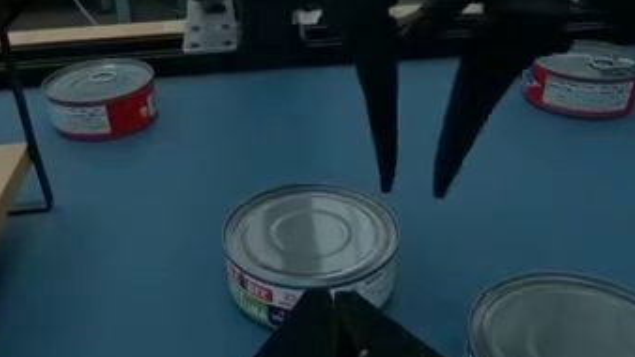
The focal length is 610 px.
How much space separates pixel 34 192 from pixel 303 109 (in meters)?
0.211

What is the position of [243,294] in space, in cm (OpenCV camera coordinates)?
(-3.5, 5.5, 28.3)

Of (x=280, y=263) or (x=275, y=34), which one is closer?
(x=280, y=263)

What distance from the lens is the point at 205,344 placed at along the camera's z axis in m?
0.274

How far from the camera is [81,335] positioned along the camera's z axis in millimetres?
278

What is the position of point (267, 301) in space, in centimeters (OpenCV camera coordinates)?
(-2.3, 5.6, 27.5)

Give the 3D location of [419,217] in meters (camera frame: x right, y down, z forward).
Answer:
(0.060, 0.023, 0.362)

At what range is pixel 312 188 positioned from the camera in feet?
1.050

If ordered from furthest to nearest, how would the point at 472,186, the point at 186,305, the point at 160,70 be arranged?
1. the point at 160,70
2. the point at 472,186
3. the point at 186,305

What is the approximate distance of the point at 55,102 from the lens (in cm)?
44.1

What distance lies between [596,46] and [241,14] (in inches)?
12.23

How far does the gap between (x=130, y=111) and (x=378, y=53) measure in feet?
0.882

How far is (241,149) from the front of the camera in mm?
435

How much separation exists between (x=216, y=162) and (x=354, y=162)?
9.4cm

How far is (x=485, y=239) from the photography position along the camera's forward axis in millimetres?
344

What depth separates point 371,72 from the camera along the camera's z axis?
0.240 meters

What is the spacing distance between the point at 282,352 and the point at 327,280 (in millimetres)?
192

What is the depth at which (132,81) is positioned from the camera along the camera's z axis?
45.9cm

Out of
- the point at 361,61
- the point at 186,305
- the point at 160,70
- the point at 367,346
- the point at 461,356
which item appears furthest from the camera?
the point at 160,70

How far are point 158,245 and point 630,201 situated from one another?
28.1cm

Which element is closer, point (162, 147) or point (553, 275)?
point (553, 275)

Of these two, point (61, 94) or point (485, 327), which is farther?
point (61, 94)

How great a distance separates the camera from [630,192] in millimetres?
383
